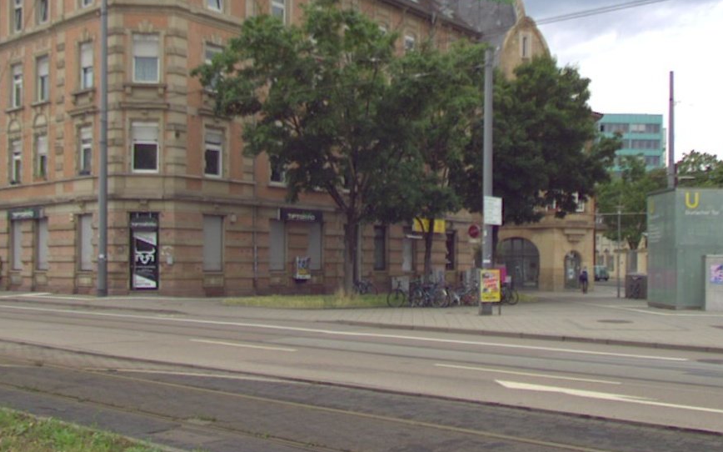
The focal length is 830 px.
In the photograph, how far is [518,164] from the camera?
37397 millimetres

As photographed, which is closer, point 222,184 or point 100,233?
point 100,233

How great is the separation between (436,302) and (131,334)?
14.4 metres

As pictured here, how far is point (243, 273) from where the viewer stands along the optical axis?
1442 inches

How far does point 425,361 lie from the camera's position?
13619 mm

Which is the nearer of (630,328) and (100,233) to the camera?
(630,328)

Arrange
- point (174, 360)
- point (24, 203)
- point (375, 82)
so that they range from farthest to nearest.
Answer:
point (24, 203) → point (375, 82) → point (174, 360)

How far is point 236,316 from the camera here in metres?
25.4

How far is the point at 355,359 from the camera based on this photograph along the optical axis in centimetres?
1353

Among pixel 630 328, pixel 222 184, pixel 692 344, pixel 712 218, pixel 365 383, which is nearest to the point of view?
pixel 365 383

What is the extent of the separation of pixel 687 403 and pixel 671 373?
3.31m

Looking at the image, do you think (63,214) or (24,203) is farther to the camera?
(24,203)

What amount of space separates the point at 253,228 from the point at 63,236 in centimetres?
819

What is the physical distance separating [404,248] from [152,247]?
14489 millimetres

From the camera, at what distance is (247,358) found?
1366 cm

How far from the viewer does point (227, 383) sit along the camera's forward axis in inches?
407

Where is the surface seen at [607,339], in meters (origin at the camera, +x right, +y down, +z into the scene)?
(5.13, 2.31, 17.42)

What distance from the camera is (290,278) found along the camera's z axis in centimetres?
3902

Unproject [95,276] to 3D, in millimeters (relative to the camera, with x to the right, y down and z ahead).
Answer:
(-10993, 2020, 34094)

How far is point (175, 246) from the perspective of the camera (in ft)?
110

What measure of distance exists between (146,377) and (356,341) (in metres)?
6.74

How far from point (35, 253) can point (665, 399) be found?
33800 mm

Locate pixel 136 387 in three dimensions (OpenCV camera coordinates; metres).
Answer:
(-2.75, 1.92, 10.04)
